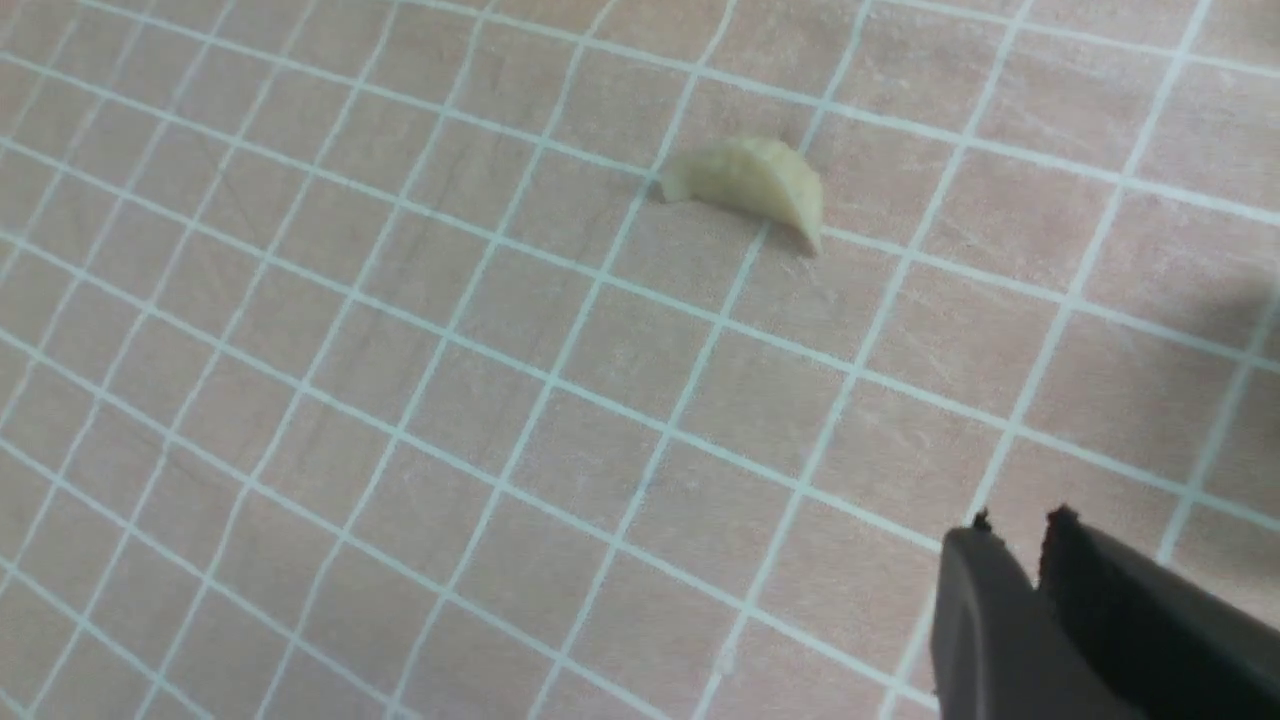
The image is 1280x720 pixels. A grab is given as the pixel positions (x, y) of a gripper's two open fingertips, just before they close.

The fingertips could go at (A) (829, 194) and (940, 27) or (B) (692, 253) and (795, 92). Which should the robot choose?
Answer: B

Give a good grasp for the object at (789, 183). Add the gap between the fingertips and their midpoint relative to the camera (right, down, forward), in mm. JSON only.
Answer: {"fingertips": [[720, 228], [775, 120]], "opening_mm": 41, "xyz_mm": [30, -68, 304]}

